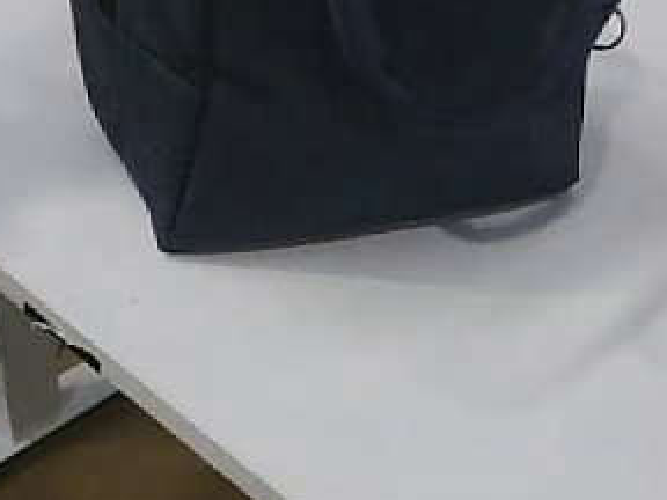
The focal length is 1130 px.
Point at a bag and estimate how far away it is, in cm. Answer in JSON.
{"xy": [318, 56], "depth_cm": 43.9}
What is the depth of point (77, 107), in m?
0.58
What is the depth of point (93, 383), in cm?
146.4
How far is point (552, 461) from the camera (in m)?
0.50
